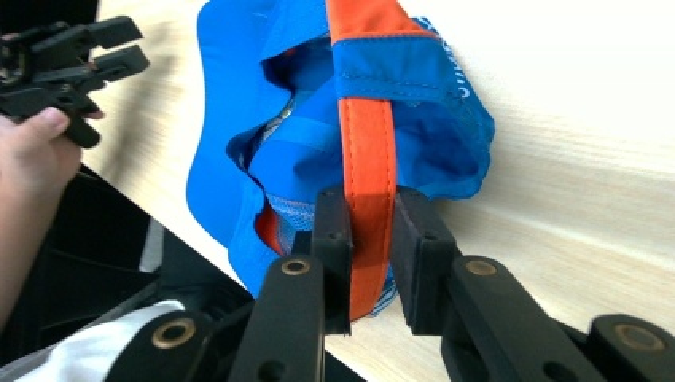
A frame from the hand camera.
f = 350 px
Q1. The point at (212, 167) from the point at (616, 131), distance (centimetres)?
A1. About 25.9 cm.

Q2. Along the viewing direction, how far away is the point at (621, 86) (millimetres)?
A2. Its depth is about 130 mm.

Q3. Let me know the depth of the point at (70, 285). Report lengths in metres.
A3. That's 0.498 m.

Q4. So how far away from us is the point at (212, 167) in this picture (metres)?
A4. Depth: 0.284 m.

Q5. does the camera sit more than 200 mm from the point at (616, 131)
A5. no

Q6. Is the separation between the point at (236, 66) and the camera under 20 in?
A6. yes

